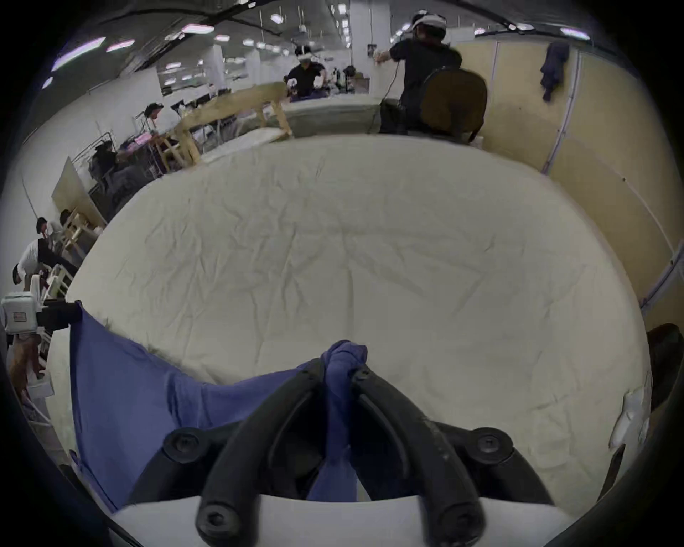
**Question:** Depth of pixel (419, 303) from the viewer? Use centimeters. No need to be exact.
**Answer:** Maybe 21 cm.

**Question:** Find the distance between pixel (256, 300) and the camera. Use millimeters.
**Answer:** About 223 mm.

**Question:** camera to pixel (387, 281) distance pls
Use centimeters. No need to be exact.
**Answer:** 23 cm.

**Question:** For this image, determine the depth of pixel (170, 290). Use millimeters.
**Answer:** Close to 239 mm.

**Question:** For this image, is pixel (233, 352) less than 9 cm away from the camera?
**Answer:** Nope

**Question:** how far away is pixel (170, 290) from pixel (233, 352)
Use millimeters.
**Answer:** Close to 169 mm.

